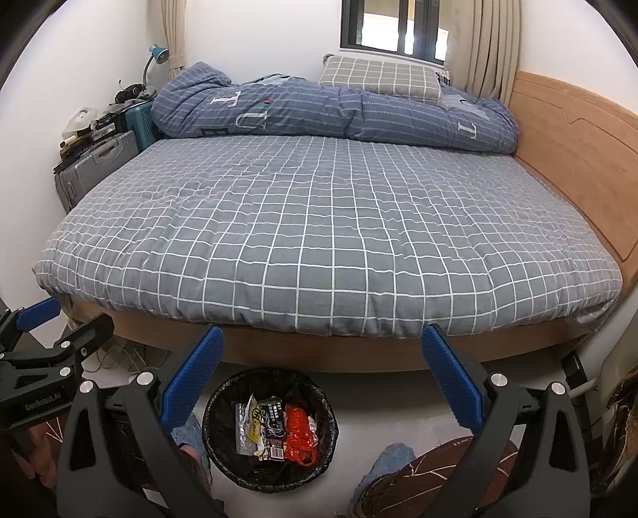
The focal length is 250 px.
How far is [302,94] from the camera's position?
0.837m

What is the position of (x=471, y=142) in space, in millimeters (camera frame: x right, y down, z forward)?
(702, -562, 927)

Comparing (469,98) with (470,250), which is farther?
(469,98)

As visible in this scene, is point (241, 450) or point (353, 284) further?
point (241, 450)

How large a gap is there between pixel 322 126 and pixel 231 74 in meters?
0.790

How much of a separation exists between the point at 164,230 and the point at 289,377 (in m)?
0.395

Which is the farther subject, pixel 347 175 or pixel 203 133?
pixel 203 133

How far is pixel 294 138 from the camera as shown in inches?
35.72

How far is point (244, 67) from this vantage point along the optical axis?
1056 mm

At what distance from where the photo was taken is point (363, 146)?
881 mm

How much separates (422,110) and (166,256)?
3.462 feet

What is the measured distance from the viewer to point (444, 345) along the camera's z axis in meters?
0.089

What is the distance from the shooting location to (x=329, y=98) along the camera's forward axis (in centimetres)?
83.6

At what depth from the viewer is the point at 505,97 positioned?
934mm

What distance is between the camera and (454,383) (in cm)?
7.5

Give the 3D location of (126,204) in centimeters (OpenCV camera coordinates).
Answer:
(-53.4, -14.9, 48.8)

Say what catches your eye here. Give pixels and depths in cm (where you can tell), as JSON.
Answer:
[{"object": "grey checked cover", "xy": [319, 231], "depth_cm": 41.9}, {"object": "round black trash bin", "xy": [223, 466]}, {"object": "red plastic bag", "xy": [299, 432], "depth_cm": 47.2}]

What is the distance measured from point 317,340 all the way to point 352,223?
21.6 cm
